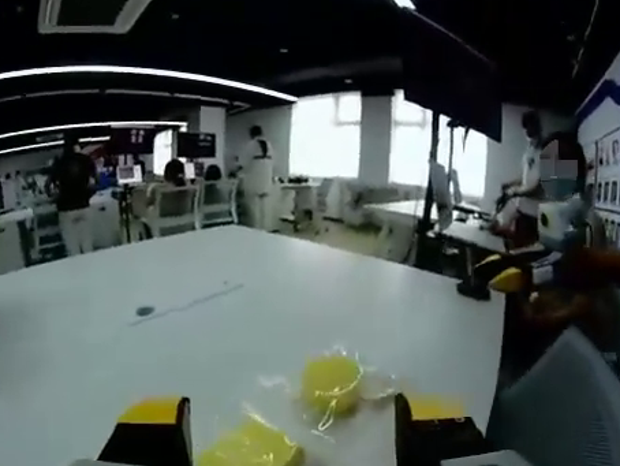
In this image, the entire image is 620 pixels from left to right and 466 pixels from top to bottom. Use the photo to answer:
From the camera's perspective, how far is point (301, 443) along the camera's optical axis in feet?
0.81

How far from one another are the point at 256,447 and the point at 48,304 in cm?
60.5

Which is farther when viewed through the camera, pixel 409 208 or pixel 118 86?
pixel 118 86

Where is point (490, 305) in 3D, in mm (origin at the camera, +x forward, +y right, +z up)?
(605, 456, -167)

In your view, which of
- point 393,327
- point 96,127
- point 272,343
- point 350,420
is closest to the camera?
point 350,420

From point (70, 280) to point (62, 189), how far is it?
83.65 inches

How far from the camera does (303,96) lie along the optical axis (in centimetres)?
567.4

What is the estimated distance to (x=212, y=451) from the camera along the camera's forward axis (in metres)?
0.19

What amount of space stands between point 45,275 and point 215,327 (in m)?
0.63

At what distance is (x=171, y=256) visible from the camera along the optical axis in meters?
0.84

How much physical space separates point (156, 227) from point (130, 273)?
6.221ft

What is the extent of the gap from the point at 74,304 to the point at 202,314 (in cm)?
32.2

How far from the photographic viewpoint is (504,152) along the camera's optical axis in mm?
3696

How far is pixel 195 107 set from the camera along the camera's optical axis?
19.398 feet

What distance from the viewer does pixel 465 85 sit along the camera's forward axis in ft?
2.77

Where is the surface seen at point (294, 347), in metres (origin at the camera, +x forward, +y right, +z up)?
(0.430, -0.024, -0.180)

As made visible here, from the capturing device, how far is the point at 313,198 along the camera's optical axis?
4930 millimetres

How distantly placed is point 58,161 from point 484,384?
3.09m

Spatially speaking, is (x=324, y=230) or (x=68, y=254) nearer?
(x=68, y=254)

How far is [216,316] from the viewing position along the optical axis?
0.51 meters

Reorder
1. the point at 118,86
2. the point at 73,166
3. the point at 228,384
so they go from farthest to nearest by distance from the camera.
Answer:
the point at 118,86, the point at 73,166, the point at 228,384

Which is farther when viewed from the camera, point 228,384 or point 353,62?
point 353,62

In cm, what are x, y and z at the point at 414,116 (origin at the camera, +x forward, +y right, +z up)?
(461.2, 185.4, 208.4)
